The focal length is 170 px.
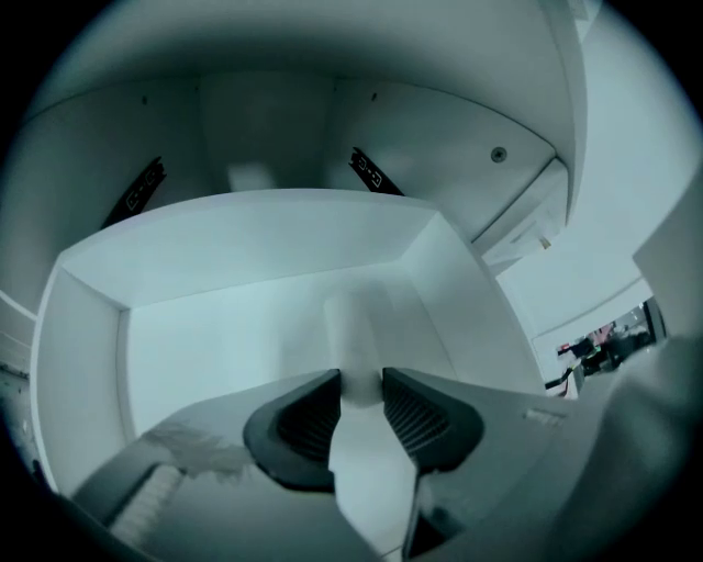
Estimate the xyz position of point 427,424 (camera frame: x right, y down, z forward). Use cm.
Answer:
(3.0, 6.0, 5.5)

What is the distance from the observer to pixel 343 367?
0.348 ft

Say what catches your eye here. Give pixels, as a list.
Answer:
- drawer (264,237)

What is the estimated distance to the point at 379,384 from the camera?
10.3 cm

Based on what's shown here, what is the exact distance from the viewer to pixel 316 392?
72 mm

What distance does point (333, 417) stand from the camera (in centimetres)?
8.7

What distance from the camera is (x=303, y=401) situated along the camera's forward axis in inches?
2.40

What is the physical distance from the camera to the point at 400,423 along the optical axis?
0.251 feet

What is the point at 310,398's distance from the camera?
66mm

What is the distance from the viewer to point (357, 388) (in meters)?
0.100
